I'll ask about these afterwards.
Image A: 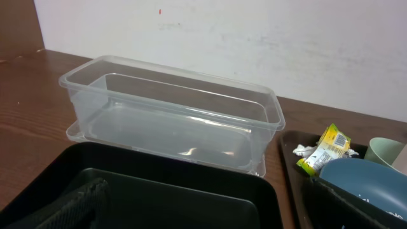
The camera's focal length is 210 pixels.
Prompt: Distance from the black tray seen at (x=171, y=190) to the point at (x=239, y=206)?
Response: roughly 9.4 cm

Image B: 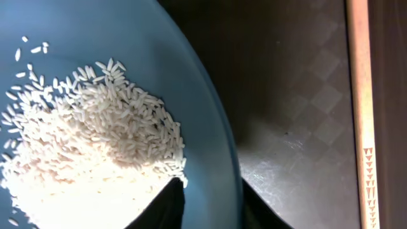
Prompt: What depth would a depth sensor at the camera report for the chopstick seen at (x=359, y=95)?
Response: roughly 10.2 cm

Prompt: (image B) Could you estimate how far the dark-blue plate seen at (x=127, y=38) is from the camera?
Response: roughly 9.9 cm

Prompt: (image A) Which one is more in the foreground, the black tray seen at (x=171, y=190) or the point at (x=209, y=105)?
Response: the black tray seen at (x=171, y=190)

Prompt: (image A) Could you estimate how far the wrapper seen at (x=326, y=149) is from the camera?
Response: roughly 34.9 cm

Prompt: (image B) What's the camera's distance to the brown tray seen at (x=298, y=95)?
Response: roughly 10.7 cm

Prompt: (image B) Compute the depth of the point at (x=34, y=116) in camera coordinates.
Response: roughly 11.3 cm

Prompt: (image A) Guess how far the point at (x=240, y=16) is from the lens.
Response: roughly 52.2 cm

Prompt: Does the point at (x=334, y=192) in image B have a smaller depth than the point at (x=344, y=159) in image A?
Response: yep

